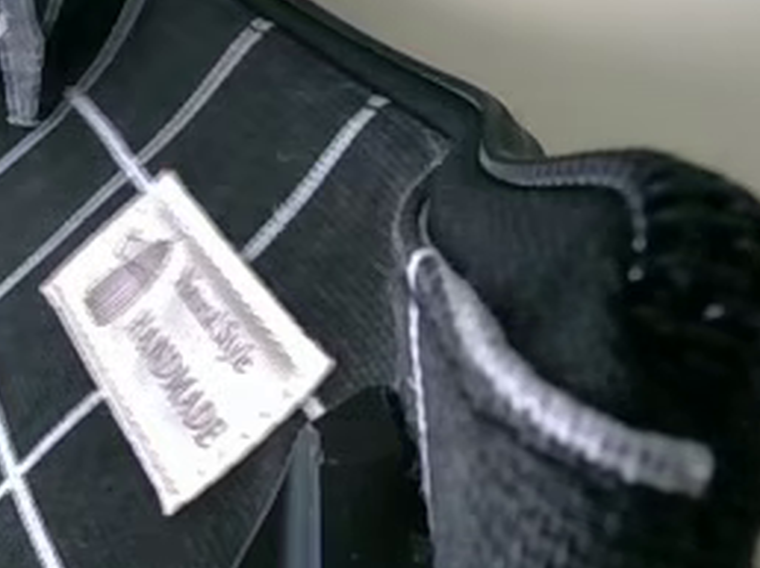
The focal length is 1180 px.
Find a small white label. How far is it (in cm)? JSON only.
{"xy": [195, 357], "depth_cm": 13.5}
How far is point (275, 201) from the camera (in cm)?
14.0
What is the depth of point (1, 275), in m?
0.161
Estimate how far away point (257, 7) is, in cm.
15.8
